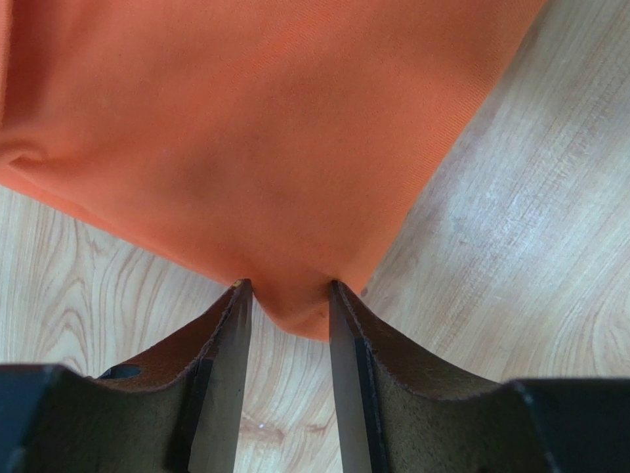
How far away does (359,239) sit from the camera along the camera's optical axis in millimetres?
155

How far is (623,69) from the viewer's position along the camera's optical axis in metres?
0.128

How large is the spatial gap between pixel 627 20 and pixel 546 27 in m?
0.021

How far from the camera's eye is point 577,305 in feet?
0.514

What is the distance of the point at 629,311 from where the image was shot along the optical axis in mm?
155

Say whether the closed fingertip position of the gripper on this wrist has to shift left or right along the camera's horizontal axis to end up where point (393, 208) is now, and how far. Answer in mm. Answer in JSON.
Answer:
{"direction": "right", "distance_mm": 36}

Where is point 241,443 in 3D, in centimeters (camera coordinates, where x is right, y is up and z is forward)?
(-3.6, -10.3, 20.7)

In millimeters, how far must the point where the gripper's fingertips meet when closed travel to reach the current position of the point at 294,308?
20

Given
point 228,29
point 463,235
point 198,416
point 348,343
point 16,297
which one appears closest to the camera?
point 198,416

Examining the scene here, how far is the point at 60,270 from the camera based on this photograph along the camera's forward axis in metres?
0.184

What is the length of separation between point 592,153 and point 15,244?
227mm

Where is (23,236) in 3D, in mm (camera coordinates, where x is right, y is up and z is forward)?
(-128, 0, 180)

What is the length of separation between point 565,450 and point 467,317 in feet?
0.462

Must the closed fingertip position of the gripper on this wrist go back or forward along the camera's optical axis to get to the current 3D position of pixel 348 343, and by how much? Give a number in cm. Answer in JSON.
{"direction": "back", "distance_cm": 5.3}

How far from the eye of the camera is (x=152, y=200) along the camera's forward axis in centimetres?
15.4

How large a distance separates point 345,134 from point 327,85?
1.7 centimetres

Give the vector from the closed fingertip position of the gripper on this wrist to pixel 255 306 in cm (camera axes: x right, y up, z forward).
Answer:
(-1.6, -0.9, 2.8)

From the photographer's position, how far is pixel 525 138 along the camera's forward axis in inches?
5.47

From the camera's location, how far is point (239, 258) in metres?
0.162

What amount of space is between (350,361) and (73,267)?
147 millimetres

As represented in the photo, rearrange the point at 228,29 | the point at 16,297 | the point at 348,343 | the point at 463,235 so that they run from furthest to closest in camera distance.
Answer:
the point at 16,297
the point at 463,235
the point at 228,29
the point at 348,343

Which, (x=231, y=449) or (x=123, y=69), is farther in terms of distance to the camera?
(x=123, y=69)

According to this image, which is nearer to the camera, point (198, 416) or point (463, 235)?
point (198, 416)

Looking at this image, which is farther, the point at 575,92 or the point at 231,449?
the point at 575,92

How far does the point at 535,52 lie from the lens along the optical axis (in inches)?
5.10

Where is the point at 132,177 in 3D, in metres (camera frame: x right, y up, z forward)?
(-0.066, 0.021, 0.150)
